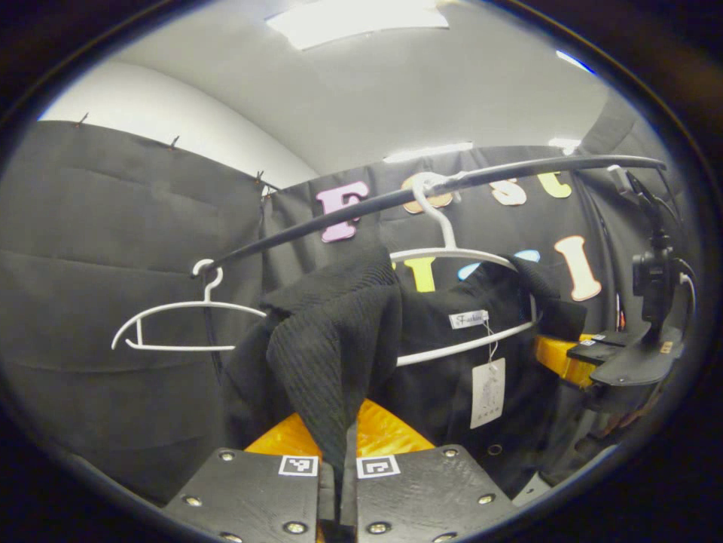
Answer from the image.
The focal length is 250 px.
I want to know how far the point at <513, 263> is from the point at <303, 385>. Answer in inches.
Roughly 10.4 inches.
How far do you reckon the point at <292, 353> is from the point at <265, 260> in inches?
Best guess: 48.6 inches.
How far is the point at <513, 263> from me, looking through this camera in inches?
About 9.6 inches from the camera.
What depth does the camera see the point at <303, 385> at in inches?
The point at <303, 385> sits about 3.6 inches away.
What distance separates the point at <343, 200> from the point at <292, 246> in inches?
Straight line: 15.2 inches.
